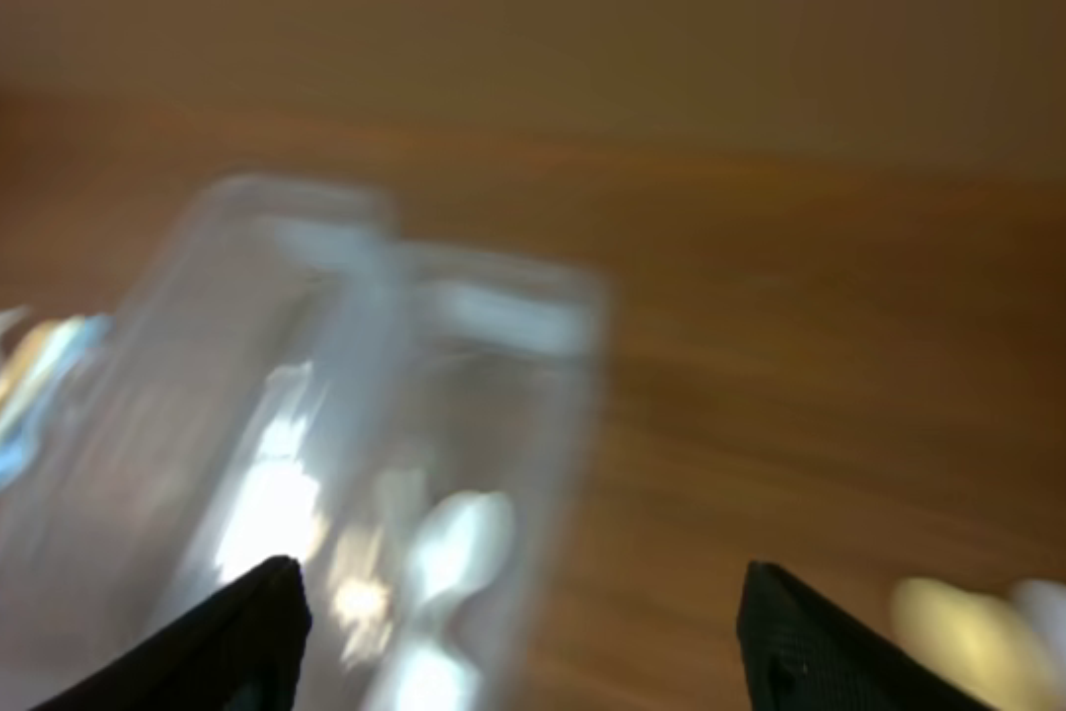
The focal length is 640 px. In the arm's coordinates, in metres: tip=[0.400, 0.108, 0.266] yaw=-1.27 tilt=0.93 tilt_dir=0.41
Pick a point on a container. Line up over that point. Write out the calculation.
Container: pixel (340, 378)
Spot straight below the gripper: (599, 665)
Offset right in the image: about -0.174 m
Offset up in the image: about 0.183 m
Image right, in the arm's axes = (cos(yaw), sin(yaw)) = (cos(-1.27), sin(-1.27)) = (0.296, -0.955)
Image up, in the arm's axes = (-sin(yaw), cos(yaw)) = (0.955, 0.296)
Move = offset right * image right + offset up * image up = -0.174 * (0.296, -0.955) + 0.183 * (0.955, 0.296) = (0.123, 0.220) m
New position = tip + move = (0.400, 0.108) + (0.123, 0.220) = (0.523, 0.328) m
Length of the move = sqrt(0.123^2 + 0.220^2) = 0.252 m
Lined up already (within 0.02 m)? 0.252 >= 0.02, so no
